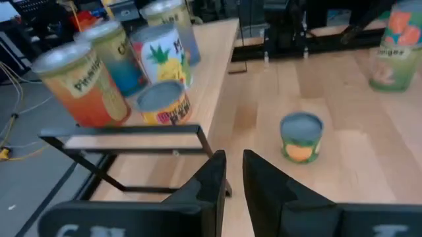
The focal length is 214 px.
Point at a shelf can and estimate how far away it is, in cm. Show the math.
Pixel: (83, 88)
Edge pixels: (63, 105), (105, 68)
Size in the image = √((105 − 63)² + (105 − 68)²) = 56 px
True size ≈ 6.5 cm
Depth = focal length × true size ÷ size in the image = 214 × 6.5 ÷ 56 = 24.8 cm
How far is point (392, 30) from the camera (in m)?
0.36
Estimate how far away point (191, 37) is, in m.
0.35
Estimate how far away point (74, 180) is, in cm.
170.6
